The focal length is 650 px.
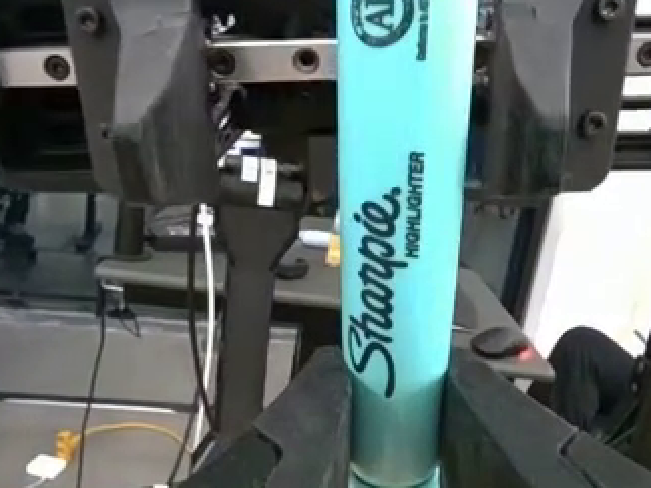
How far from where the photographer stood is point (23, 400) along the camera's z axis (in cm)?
235.2

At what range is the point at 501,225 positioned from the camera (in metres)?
3.447

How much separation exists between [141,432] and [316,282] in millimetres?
1449

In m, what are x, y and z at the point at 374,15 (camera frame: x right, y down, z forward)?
(0.006, -0.027, 0.077)

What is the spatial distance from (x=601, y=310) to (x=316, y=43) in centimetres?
309.6

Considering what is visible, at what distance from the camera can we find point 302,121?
0.180 metres

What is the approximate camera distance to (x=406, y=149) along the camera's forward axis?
0.267 ft

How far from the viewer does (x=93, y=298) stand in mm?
3181

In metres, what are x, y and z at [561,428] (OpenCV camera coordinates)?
(0.027, 0.021, 0.073)

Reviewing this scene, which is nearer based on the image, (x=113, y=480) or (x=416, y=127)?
(x=416, y=127)

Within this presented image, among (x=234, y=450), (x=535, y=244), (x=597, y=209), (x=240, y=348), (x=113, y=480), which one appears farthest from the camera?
(x=535, y=244)

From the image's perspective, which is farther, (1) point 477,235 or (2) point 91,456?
(1) point 477,235

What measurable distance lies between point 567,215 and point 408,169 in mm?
3430

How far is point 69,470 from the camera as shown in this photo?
78.95 inches

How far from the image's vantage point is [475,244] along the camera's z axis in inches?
136.54

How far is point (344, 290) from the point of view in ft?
0.306

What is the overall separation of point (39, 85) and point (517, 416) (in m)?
0.146

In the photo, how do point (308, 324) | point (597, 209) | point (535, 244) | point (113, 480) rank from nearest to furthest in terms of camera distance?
point (308, 324) < point (113, 480) < point (597, 209) < point (535, 244)

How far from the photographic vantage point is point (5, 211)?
332.7cm

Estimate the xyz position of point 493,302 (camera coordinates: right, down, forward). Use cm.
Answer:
(34.4, 12.0, 132.5)

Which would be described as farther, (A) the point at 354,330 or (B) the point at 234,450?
(A) the point at 354,330

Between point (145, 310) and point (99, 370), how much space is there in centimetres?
168.6

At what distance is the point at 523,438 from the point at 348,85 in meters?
0.047
